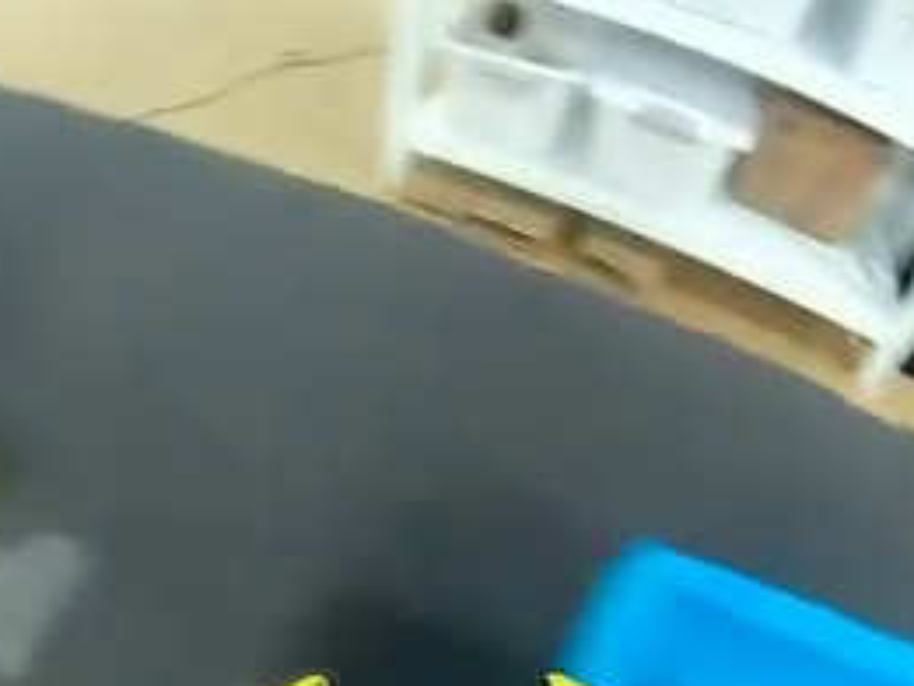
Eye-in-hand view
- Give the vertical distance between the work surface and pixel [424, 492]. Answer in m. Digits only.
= 0.000
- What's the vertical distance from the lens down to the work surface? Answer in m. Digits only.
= 0.231
